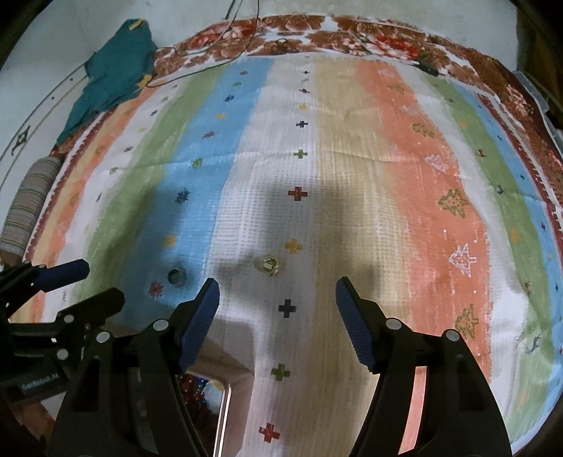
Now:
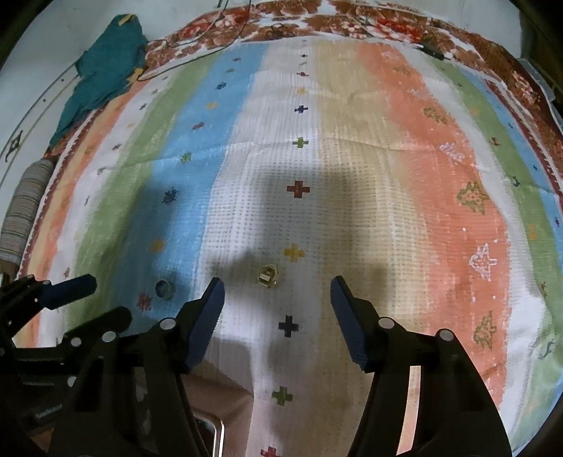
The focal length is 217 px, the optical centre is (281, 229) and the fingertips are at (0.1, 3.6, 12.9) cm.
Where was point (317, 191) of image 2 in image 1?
[313, 196]
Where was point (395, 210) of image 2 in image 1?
[380, 212]
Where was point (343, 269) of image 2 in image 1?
[334, 261]
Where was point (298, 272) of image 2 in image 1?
[296, 262]
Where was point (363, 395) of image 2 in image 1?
[353, 373]
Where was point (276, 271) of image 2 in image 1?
[278, 261]
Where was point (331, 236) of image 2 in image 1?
[325, 233]
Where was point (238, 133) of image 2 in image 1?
[245, 143]
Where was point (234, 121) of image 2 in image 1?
[241, 132]
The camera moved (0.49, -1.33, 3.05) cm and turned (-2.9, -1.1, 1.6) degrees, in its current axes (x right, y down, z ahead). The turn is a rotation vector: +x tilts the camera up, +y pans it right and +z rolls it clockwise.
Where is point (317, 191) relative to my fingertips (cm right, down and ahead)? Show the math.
Same point in image 1: (313, 196)
Lens distortion: small
With the camera's turn undone = (313, 196) rotated by (2.9, 1.1, -1.6) degrees = (316, 184)
Shift in y = 184 − 191 = -7 px, too small to triangulate
Estimated depth ≈ 18.9 cm
Right of the camera = (x − centre x) × depth ÷ focal length = (317 − 281) × 18.9 ÷ 217 = 3.1 cm
Down from the camera = (y − centre y) × depth ÷ focal length = (191 − 229) × 18.9 ÷ 217 = -3.3 cm
From the fingertips = (right, down, depth) − fingertips = (3.1, -3.3, 18.9) − (0.1, 3.6, 12.9) = (3.0, -6.9, 6.0) cm
Is that point where the fingertips would close? no
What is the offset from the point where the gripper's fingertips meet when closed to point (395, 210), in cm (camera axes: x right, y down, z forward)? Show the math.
Same point in image 1: (380, 212)
Lens distortion: large, but it mostly cancels out here
With the camera's turn undone = (380, 212) rotated by (2.9, 1.1, -1.6) degrees = (385, 198)
Shift in y = 198 − 210 = -12 px
Pixels from centre = 198 − 229 = -31 px
Depth = (focal length × move down − pixels from centre × move ahead) ÷ shift = (217 × (-1.33) − (-31) × 3.05) ÷ (-12) = (-288.61 − (-94.55)) ÷ (-12) = -194.06 ÷ (-12) = 16.2 cm
Right of the camera ≈ 9.5 cm
Down from the camera ≈ -1.6 cm
From the fingertips = (right, down, depth) − fingertips = (9.5, -1.6, 16.2) − (0.1, 3.6, 12.9) = (9.4, -5.2, 3.3) cm
Is that point where the fingertips would close? no
